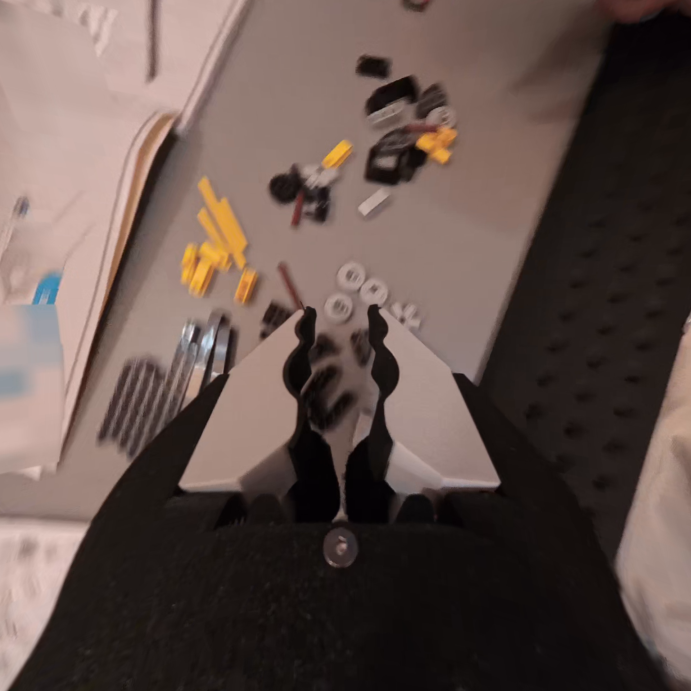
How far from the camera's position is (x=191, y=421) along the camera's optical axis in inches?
3.07

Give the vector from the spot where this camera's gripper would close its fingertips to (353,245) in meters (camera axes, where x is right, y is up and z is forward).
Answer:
(0.006, 0.057, 0.053)

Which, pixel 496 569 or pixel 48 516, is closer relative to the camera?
pixel 496 569

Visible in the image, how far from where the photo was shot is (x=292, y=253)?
0.205 meters

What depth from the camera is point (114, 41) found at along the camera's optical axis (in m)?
0.218

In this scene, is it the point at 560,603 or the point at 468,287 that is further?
the point at 468,287

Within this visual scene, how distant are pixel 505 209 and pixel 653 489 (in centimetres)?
22.0

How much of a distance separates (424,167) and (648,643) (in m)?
0.419

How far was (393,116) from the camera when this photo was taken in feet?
0.685

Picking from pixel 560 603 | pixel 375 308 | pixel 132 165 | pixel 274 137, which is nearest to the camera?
pixel 560 603

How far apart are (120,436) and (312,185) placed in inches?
8.32

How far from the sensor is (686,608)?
0.678 feet

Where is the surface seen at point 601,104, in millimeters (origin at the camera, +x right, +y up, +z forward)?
(176, 166, 200)

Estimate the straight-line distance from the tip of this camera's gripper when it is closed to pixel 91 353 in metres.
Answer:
0.182

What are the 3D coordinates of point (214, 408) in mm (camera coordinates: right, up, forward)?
(-37, -18, 82)

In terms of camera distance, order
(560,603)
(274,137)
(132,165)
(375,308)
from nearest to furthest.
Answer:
(560,603), (375,308), (132,165), (274,137)

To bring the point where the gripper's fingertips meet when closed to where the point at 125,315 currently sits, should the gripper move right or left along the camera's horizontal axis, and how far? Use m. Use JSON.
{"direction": "left", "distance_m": 0.154}

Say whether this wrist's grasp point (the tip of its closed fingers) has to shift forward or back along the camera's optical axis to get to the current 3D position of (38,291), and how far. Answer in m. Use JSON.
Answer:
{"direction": "forward", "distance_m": 0.045}

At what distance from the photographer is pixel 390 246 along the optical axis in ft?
0.673

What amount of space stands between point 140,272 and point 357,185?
6.58 inches

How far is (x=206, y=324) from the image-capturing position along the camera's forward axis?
0.199 meters

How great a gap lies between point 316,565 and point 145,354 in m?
0.203

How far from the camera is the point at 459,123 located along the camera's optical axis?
21.4 cm

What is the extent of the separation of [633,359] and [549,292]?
0.203ft

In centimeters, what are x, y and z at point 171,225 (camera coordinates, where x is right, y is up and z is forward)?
(-12.5, 8.6, 20.8)

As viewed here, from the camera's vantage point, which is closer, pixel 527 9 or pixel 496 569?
pixel 496 569

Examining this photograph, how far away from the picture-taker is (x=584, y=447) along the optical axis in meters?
0.169
